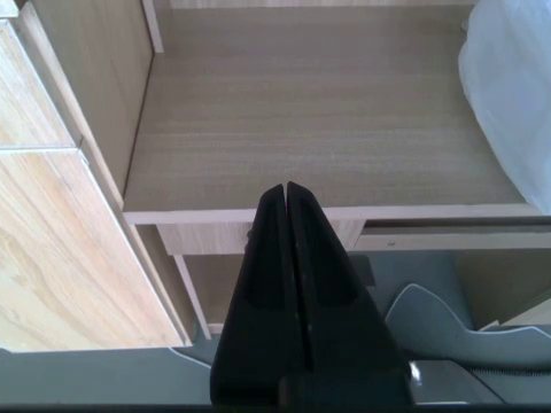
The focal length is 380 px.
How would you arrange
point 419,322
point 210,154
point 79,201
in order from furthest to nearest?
1. point 419,322
2. point 210,154
3. point 79,201

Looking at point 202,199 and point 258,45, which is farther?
point 258,45

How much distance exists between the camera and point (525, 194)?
0.510 m

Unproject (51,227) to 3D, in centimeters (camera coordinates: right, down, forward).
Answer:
(-31.0, 2.9, 49.9)

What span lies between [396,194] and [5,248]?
1.875 ft

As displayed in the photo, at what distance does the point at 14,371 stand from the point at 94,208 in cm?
90.5

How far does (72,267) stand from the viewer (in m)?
0.601

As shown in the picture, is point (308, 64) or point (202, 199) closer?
point (202, 199)

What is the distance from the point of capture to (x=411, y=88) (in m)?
0.646

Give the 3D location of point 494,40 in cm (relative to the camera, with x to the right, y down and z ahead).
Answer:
(31.0, -23.7, 57.3)

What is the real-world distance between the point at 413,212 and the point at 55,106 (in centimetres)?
43.0

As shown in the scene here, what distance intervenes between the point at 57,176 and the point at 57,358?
89.7 cm

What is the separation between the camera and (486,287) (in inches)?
44.33

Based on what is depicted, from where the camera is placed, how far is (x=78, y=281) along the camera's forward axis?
0.652 metres

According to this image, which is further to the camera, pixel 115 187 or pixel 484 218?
pixel 484 218

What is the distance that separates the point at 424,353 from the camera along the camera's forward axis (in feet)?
3.703

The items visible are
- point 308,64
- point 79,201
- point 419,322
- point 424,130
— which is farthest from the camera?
point 419,322

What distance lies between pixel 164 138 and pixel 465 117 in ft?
1.511

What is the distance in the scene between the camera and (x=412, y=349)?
1.131 m

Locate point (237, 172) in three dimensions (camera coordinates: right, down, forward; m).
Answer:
(-0.055, -0.046, 0.518)

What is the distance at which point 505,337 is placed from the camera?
3.853ft

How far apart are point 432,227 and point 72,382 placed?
3.361ft

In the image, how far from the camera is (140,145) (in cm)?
53.7
